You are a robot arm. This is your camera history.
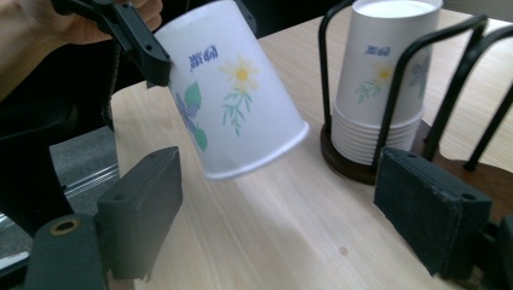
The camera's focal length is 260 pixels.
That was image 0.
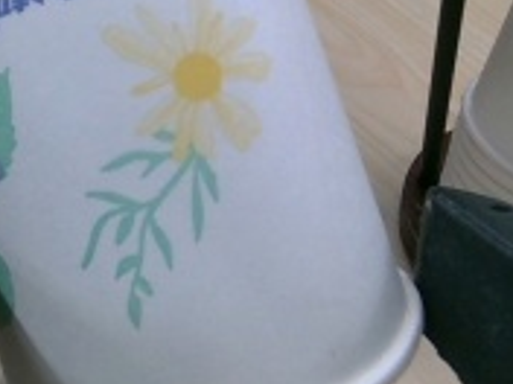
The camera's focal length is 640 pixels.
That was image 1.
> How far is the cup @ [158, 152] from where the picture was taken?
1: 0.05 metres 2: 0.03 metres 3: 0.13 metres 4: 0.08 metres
4: 0.08 metres
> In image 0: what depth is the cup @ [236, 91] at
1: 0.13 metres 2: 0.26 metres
1: 0.13 metres
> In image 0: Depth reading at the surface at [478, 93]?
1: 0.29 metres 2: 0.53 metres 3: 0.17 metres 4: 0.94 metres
1: 0.29 metres
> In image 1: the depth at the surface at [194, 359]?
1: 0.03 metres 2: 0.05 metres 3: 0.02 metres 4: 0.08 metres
4: 0.08 metres
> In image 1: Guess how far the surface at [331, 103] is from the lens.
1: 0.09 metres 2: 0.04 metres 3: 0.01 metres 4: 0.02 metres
1: 0.09 metres
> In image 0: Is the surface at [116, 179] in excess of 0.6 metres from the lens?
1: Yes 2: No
1: Yes
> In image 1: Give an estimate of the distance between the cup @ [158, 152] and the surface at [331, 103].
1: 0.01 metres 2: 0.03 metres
2: 0.03 metres
